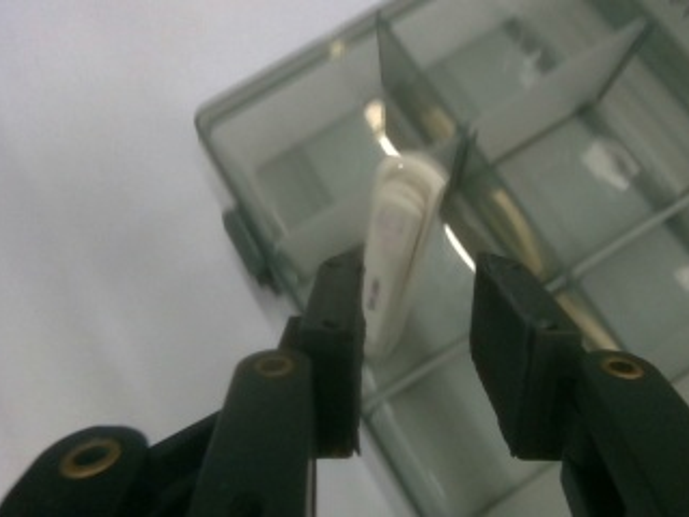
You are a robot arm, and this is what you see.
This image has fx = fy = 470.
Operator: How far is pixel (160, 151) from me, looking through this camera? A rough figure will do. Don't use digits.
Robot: nineteen centimetres
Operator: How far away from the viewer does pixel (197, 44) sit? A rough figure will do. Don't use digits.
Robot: twenty centimetres
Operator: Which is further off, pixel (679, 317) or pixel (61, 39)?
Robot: pixel (61, 39)
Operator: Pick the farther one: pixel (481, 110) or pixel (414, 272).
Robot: pixel (481, 110)
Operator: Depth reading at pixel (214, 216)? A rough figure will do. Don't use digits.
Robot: eighteen centimetres
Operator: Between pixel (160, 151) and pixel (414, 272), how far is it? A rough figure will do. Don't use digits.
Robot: twelve centimetres
